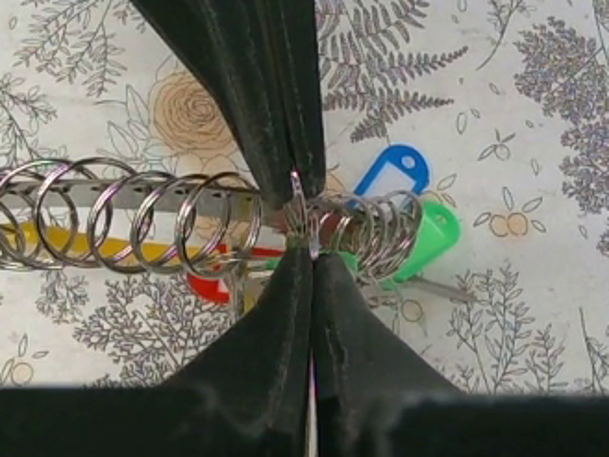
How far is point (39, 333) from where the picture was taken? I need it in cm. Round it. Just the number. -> 25
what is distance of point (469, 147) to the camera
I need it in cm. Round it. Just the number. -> 30
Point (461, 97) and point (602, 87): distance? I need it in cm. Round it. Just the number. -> 7
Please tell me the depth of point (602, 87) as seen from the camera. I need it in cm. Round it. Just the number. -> 32
